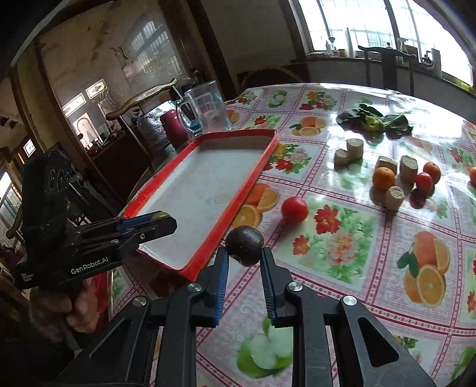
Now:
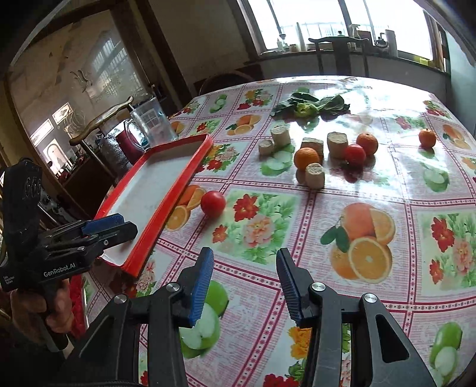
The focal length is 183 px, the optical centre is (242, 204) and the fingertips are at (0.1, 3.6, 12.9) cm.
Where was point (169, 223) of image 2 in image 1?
[234, 223]
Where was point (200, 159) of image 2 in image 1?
[269, 156]
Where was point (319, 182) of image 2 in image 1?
[397, 205]
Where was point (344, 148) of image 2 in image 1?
[415, 174]
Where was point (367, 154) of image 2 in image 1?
[433, 184]
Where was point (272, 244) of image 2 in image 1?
[355, 263]
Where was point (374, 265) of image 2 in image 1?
[433, 292]
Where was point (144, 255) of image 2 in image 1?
[206, 259]
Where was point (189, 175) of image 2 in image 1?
[259, 172]
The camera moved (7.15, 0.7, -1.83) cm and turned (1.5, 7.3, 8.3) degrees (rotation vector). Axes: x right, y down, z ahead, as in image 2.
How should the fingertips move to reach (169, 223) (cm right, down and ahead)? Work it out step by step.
Match in image 1: (234, 223)
Lens distortion: too large to triangulate
Depth by eye ≈ 25.1 cm
Right of the camera ≈ -10.8 cm
Down from the camera ≈ 2.7 cm
From the fingertips = (right, down, depth) − fingertips = (-10.8, 2.7, 25.1) − (0.1, 3.6, 12.9) = (-10.9, -0.9, 12.2) cm
Is that point where the fingertips would close? no
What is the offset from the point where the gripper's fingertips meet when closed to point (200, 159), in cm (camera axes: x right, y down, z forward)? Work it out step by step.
Match in image 1: (269, 156)
Lens distortion: small
Without the rotation = (269, 156) rotated by (-1.5, -7.3, -8.3) degrees = (239, 160)
Parallax in x = 239 − 200 = 39 px
Pixels from centre = 239 − 242 = -3 px
Depth = (focal length × move right − pixels from centre × move ahead) / parallax = (183 × 7.15 − (-3) × (-1.83)) / 39 = (1308.45 − 5.49) / 39 = 1302.96 / 39 = 33.4 cm
Right of the camera ≈ -8.0 cm
Down from the camera ≈ -8.6 cm
From the fingertips = (right, down, depth) − fingertips = (-8.0, -8.6, 33.4) − (0.1, 3.6, 12.9) = (-8.1, -12.2, 20.5) cm
Is that point where the fingertips would close? no
